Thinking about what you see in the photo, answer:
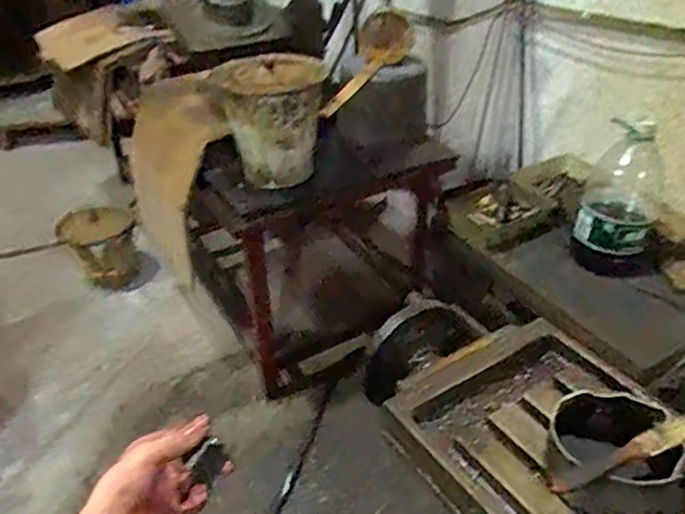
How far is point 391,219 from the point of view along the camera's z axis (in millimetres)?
2724

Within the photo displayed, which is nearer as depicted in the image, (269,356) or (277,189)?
(277,189)

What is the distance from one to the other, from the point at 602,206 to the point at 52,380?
5.506ft

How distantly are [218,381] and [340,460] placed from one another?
20.01 inches

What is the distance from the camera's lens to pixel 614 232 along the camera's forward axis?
1482 millimetres

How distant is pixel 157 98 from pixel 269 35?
41.2 centimetres

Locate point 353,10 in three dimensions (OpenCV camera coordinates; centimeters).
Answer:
(4.8, -102.4, 257.1)

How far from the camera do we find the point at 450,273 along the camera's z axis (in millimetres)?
1804

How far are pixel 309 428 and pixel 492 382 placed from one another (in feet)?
3.588

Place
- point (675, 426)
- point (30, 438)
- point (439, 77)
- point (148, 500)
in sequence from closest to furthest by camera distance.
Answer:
point (148, 500)
point (675, 426)
point (30, 438)
point (439, 77)

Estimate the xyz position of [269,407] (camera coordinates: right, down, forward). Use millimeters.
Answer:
(-206, 429, 1740)

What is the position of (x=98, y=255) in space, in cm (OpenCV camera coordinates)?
(-86.2, -0.5, 217.5)

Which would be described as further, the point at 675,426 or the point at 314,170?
the point at 314,170

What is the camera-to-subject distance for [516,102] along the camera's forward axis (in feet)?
7.263

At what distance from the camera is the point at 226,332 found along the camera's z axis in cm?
199.8

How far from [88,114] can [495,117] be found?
5.578 ft

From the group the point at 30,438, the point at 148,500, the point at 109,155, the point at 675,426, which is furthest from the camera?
the point at 109,155

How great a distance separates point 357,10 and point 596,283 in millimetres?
1613

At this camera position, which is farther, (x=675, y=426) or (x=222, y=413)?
(x=222, y=413)

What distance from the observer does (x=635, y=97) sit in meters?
1.839

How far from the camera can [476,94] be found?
2181mm

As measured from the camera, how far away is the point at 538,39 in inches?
81.43

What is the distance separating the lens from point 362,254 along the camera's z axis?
2133mm
